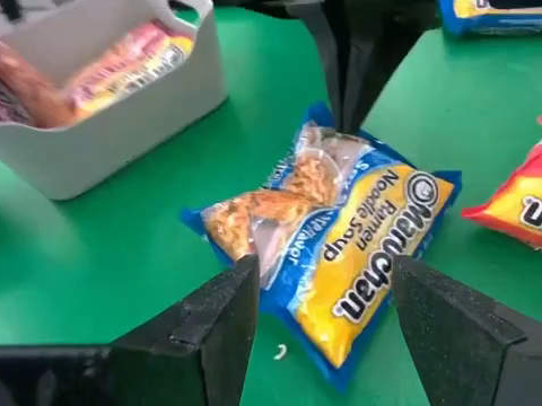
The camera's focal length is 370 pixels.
Determine if the yellow-and-blue noodle packet at (347, 209) is positioned left of the end effector.
nope
How far to go forward till I'm level with the yellow-and-blue noodle packet at (347, 209), in cm?
8.1 centimetres
